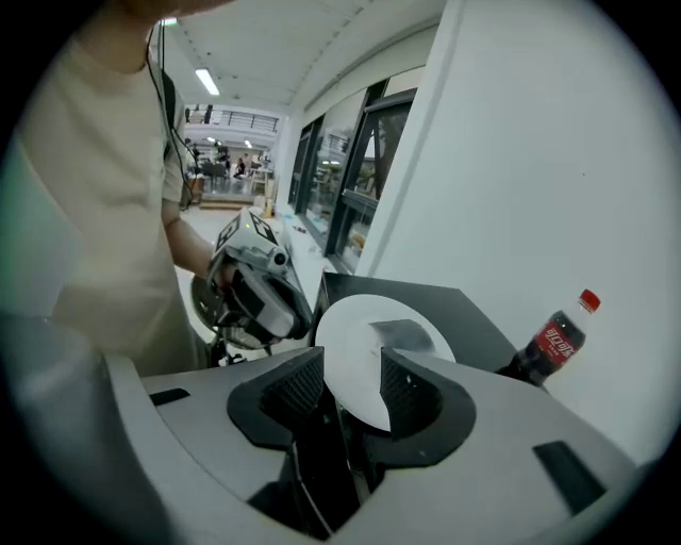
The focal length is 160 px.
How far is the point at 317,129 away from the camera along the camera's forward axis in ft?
6.895

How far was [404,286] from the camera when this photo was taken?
0.948 ft

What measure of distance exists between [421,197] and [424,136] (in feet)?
0.750

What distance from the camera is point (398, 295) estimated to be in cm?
25.8

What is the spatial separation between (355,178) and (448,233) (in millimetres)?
1183

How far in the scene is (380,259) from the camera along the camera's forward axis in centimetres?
66.8

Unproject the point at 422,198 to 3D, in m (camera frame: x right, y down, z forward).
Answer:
(0.247, -0.246, 0.476)

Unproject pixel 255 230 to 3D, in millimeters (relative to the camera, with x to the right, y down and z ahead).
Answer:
(-124, -57, 195)

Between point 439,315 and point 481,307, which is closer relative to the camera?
point 439,315

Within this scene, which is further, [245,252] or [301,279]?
[301,279]

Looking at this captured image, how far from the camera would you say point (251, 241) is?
7.44 inches

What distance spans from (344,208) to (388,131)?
76.5 centimetres

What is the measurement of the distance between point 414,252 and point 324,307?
0.417 m

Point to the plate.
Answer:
[350,330]

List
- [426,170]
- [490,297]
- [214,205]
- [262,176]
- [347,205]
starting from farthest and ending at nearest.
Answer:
[262,176], [214,205], [347,205], [426,170], [490,297]

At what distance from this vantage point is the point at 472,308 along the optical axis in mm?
307

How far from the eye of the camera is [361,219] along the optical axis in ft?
4.415

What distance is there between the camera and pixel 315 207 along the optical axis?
2298mm
